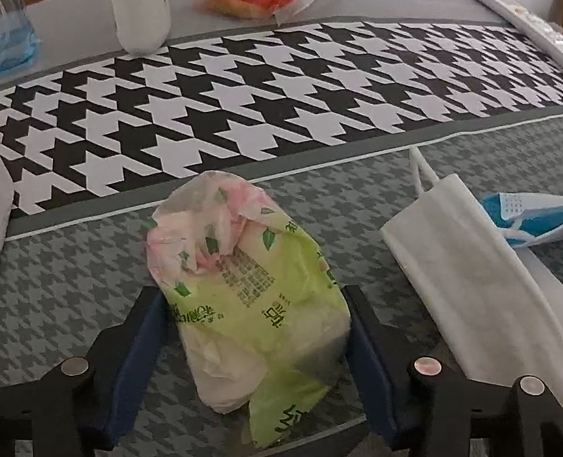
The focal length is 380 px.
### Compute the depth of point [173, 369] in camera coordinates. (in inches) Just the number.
4.4

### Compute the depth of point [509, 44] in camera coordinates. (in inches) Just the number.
10.4

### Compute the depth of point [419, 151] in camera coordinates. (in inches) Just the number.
6.3

